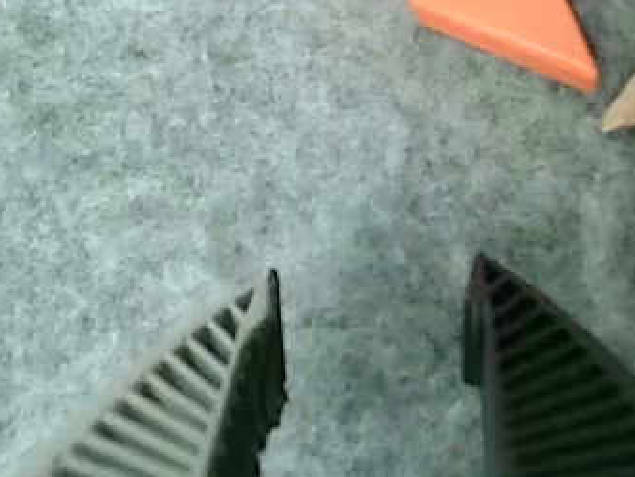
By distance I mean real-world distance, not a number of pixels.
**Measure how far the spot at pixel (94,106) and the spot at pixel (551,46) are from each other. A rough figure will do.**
78 millimeters.

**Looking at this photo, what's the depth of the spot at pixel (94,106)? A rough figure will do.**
151 millimeters.

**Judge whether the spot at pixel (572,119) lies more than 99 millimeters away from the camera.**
Yes.

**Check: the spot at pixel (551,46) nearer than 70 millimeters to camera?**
No.

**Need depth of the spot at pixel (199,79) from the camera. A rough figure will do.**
149 millimeters.

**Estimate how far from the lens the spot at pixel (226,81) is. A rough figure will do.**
148 millimeters.

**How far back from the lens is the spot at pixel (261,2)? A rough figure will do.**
148 millimeters.

